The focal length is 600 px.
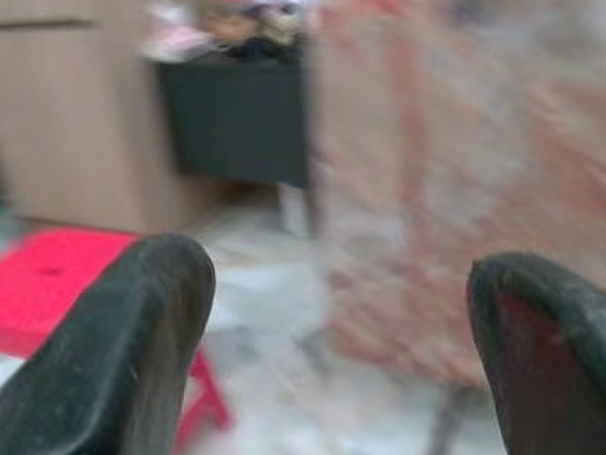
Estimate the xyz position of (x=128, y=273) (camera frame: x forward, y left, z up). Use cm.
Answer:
(7.7, 2.3, -0.6)

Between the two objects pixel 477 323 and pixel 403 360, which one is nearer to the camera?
pixel 477 323

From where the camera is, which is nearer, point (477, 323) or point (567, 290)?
point (567, 290)

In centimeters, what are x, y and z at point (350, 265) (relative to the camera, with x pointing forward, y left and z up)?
(88.0, -7.2, -5.7)

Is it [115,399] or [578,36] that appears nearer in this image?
[115,399]

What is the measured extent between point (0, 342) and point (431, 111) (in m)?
0.664

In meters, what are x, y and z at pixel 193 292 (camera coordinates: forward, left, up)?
(0.089, 0.017, -0.010)

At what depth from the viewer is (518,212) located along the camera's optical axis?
75.0 centimetres

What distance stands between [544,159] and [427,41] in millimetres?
199

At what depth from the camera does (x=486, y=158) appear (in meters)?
0.740

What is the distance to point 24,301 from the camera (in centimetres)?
83.9

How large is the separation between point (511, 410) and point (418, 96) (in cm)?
69.4

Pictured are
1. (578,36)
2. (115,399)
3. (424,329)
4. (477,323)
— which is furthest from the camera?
(424,329)

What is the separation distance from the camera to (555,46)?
66.1 cm

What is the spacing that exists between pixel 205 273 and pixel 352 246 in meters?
0.773

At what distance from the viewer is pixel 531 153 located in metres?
0.715

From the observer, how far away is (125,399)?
0.060 metres

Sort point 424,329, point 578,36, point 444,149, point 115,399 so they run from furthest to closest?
point 424,329, point 444,149, point 578,36, point 115,399

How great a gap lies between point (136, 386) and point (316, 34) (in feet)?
2.466

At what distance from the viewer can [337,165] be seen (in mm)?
826

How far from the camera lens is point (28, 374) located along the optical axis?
0.198 feet

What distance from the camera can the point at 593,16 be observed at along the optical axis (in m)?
0.636

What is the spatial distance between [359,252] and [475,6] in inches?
14.14
